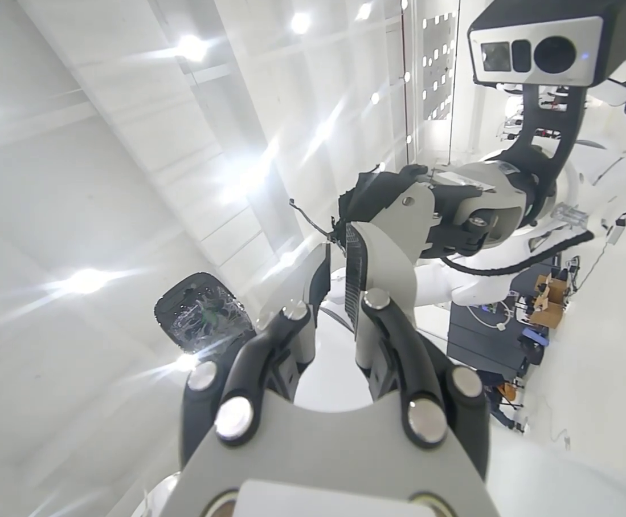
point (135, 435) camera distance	4.15 m
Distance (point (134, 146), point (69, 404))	3.28 m
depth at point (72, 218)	3.19 m
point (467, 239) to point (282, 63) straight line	5.03 m
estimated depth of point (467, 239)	0.14 m
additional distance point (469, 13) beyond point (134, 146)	1.88 m
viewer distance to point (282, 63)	3.97 m
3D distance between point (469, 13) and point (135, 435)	10.34 m
